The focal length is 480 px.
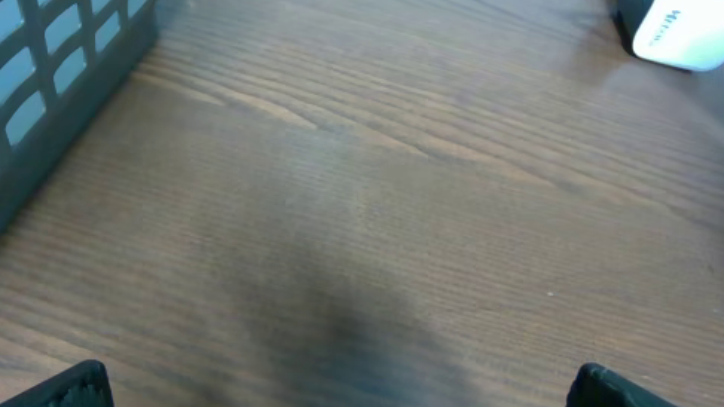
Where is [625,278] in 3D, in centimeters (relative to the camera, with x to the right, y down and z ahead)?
(14.8, 4.3, 27.7)

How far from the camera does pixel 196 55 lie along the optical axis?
32.4cm

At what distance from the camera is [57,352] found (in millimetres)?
187

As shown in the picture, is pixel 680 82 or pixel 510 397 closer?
pixel 510 397

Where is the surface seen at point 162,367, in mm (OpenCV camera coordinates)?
(-82, 68, 193)

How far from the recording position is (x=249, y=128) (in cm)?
29.0

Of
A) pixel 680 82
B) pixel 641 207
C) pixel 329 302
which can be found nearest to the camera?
pixel 329 302

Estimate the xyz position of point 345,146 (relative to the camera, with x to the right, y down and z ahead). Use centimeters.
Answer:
(-1.1, -3.5, 29.8)

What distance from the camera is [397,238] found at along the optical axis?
0.26 metres

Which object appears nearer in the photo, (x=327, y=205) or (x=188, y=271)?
(x=188, y=271)

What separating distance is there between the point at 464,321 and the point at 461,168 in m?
0.11

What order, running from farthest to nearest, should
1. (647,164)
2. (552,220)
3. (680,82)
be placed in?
(680,82)
(647,164)
(552,220)

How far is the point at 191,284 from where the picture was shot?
218 mm

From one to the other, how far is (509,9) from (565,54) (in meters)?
0.07

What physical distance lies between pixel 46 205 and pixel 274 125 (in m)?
0.13

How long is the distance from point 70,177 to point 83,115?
0.04 meters

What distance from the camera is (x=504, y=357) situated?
9.05 inches

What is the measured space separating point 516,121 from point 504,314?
16.0 cm

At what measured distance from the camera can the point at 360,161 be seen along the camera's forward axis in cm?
29.2

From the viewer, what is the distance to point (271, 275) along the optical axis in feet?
0.76

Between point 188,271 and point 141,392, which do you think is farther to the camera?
point 188,271

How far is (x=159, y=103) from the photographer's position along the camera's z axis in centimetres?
28.8
